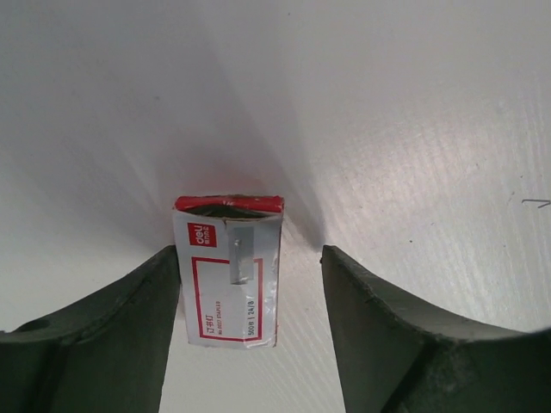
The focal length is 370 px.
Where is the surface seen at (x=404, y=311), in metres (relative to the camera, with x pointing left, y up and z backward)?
(-0.028, -0.023, -0.082)

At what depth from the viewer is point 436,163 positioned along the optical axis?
14.4cm

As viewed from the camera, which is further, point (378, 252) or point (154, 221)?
point (378, 252)

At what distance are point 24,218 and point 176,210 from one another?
60 millimetres

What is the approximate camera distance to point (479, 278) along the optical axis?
17.7cm

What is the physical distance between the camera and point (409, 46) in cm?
12.1

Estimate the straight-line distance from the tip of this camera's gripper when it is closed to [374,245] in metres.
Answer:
0.053

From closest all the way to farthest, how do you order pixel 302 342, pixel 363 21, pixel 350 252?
1. pixel 363 21
2. pixel 350 252
3. pixel 302 342

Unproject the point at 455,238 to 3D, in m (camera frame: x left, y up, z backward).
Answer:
(-0.077, -0.014, -0.163)

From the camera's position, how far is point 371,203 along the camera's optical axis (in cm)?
14.9

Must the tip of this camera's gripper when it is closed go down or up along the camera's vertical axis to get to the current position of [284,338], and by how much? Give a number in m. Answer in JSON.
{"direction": "down", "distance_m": 0.047}

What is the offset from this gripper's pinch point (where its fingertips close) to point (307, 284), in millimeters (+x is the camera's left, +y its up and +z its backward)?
(-24, -16, -18)

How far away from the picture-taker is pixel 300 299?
0.171m

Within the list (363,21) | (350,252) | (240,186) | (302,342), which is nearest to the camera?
(363,21)

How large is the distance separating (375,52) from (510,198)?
0.086 m

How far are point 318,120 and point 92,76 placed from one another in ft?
0.246

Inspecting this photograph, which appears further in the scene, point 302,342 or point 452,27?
point 302,342

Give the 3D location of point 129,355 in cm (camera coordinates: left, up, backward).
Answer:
(3.4, -3.5, -8.5)

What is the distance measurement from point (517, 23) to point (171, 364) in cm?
19.9

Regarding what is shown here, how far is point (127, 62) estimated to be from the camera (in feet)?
0.372

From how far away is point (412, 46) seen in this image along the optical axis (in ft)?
0.398

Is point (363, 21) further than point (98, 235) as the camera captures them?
No

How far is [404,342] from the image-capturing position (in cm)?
6.8

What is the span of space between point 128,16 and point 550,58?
13.7 cm

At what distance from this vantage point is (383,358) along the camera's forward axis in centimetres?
7.9

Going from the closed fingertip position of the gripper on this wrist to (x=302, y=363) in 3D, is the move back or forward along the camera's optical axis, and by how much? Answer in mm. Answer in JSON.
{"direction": "forward", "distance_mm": 45}

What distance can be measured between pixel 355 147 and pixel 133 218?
8.8 centimetres
